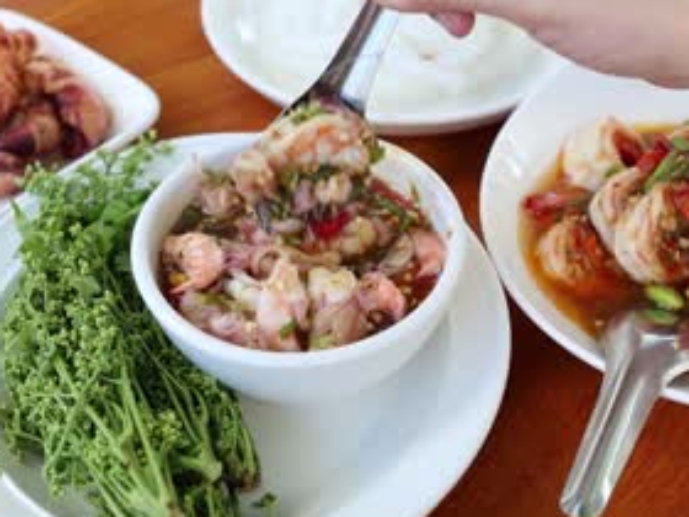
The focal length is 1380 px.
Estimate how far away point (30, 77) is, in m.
0.640
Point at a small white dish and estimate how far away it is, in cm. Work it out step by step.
Location: (303, 365)
Opposite edges: (146, 301), (456, 286)
Size in the image = √((456 - 146)² + (301 - 286)²) = 310 px
Physical size ≈ 10.3 cm
Distance from the camera = focal length · physical size / size in the image = 1380 · 10.3 / 310 = 45.9 cm
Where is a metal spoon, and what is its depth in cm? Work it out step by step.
Location: (626, 402)
Opposite edges: (572, 515), (663, 326)
Size in the image = √((663 - 572)² + (515 - 326)²) = 210 px
Physical size ≈ 7.4 cm
Distance from the camera = focal length · physical size / size in the image = 1380 · 7.4 / 210 = 48.6 cm
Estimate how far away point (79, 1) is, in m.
0.714
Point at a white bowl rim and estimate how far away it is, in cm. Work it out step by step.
Location: (313, 355)
Opposite edges: (141, 294), (463, 262)
Size in the image = √((463 - 141)² + (294 - 262)²) = 324 px
Physical size ≈ 11.0 cm
Distance from the camera = focal length · physical size / size in the image = 1380 · 11.0 / 324 = 46.9 cm
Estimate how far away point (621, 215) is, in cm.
54.9
